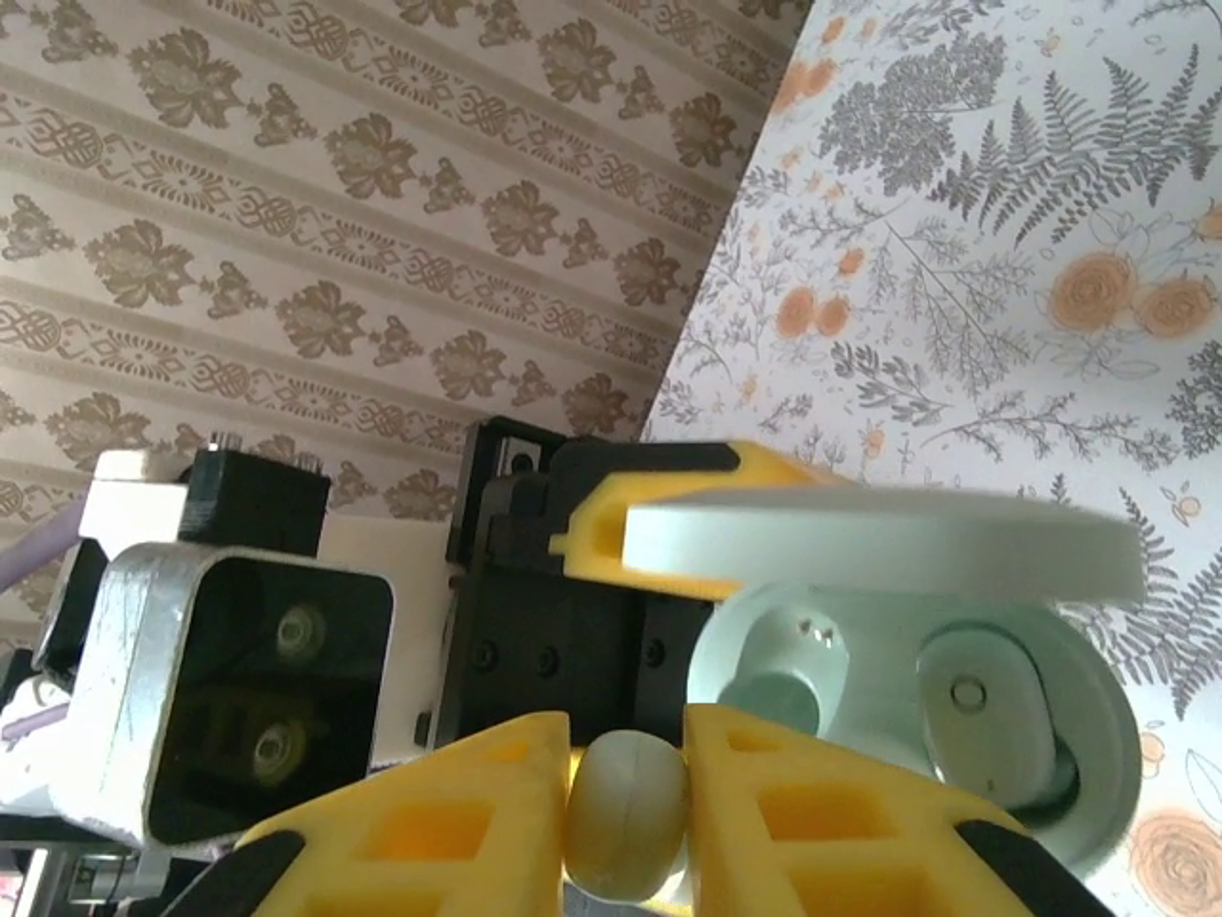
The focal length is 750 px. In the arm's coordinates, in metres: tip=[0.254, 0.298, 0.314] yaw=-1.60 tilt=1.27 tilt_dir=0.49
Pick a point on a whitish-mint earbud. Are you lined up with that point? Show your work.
Whitish-mint earbud: at (627, 818)
Going straight down, the gripper lands at: (626, 742)
Offset right in the image: about 0.007 m
Offset up in the image: about -0.010 m
Image right, in the arm's axes = (cos(yaw), sin(yaw)) = (cos(-1.60), sin(-1.60)) = (-0.029, -1.000)
Image up, in the arm's axes = (-sin(yaw), cos(yaw)) = (1.000, -0.029)
Move = offset right * image right + offset up * image up = 0.007 * (-0.029, -1.000) + (-0.010) * (1.000, -0.029) = (-0.010, -0.007) m
Target = tip + move = (0.254, 0.298) + (-0.010, -0.007) = (0.244, 0.291) m
Distance to move = sqrt((-0.010)^2 + (-0.007)^2) = 0.012 m
Lined up (within 0.02 m)? 0.012 < 0.02, so yes
